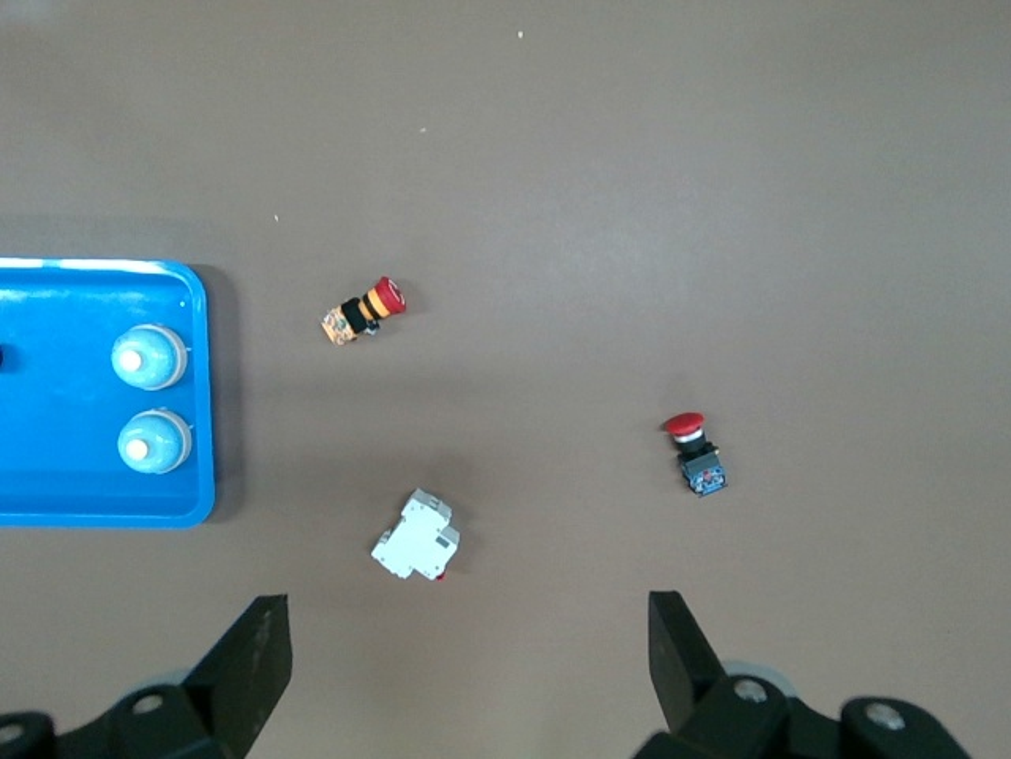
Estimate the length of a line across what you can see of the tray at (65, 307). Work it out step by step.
True span ≈ 26.2 cm
Edge pixels: (107, 260), (107, 527)
Span in pixels = 527 − 260 = 267 px
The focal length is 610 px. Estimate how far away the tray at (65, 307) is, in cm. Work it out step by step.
Distance = focal length × true span ÷ span in pixels = 610 × 26.2 ÷ 267 = 59.9 cm
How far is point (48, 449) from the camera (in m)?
0.62
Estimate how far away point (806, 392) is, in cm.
61.9
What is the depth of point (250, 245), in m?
0.60
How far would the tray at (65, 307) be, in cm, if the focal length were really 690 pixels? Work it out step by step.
Distance = focal length × true span ÷ span in pixels = 690 × 26.2 ÷ 267 = 67.7 cm
